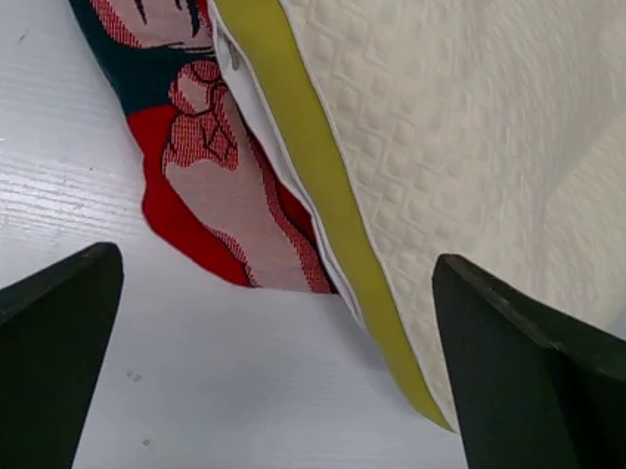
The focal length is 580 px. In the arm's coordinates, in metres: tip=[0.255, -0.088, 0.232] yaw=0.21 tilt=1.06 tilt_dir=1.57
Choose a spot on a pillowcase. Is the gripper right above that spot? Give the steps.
Pillowcase: at (197, 133)
Going straight down, the gripper lands at: (164, 268)
Offset right in the image: about 0.013 m
Offset up in the image: about 0.079 m
Image right, in the arm's axes = (cos(yaw), sin(yaw)) = (cos(0.21), sin(0.21)) = (0.978, 0.208)
Image up, in the arm's axes = (-sin(yaw), cos(yaw)) = (-0.208, 0.978)
Move = offset right * image right + offset up * image up = 0.013 * (0.978, 0.208) + 0.079 * (-0.208, 0.978) = (-0.004, 0.080) m
Target = tip + move = (0.255, -0.088) + (-0.004, 0.080) = (0.251, -0.008) m
Length of the move = sqrt((-0.004)^2 + 0.080^2) = 0.080 m
Lined up (within 0.02 m)? 0.080 >= 0.02, so no
